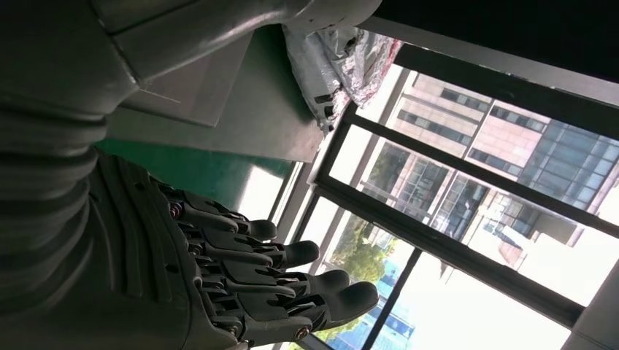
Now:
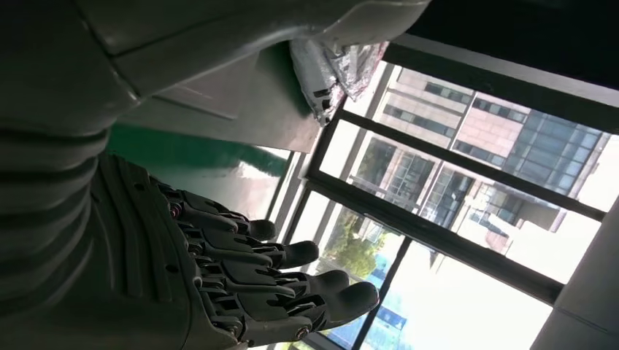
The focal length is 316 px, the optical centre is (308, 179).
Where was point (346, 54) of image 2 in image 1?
[350, 55]
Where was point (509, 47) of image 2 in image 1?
[551, 49]
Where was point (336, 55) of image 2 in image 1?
[338, 56]
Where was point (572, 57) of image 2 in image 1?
out of view
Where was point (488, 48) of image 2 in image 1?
[522, 50]
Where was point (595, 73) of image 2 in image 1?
out of view
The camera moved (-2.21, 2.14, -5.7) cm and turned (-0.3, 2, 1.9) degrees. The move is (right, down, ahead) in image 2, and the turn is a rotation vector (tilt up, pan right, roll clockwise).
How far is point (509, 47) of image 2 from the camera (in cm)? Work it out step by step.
Match in image 1: (551, 49)
Lens distortion: small
Corrected for the turn = (551, 49) rotated by (0.3, -2, -1.9) degrees = (530, 43)
Parallax in x = 530 − 509 = 21 px
Pixels from centre = 530 − 308 = 222 px
Depth = (focal length × move right − pixels from centre × move ahead) ÷ parallax = (316 × (-2.21) − 222 × (-5.7)) ÷ 21 = (-698.36 − (-1265.4)) ÷ 21 = 567.04 ÷ 21 = 27.0 cm
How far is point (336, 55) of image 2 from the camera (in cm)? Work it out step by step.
Match in image 1: (338, 56)
Lens distortion: small
Corrected for the turn = (338, 56) rotated by (0.3, -2, -1.9) degrees = (323, 54)
Parallax in x = 323 − 336 = -13 px
Pixels from centre = 323 − 308 = 15 px
Depth = (focal length × move right − pixels from centre × move ahead) ÷ parallax = (316 × (-2.21) − 15 × (-5.7)) ÷ (-13) = (-698.36 − (-85.5)) ÷ (-13) = -612.86 ÷ (-13) = 47.1 cm
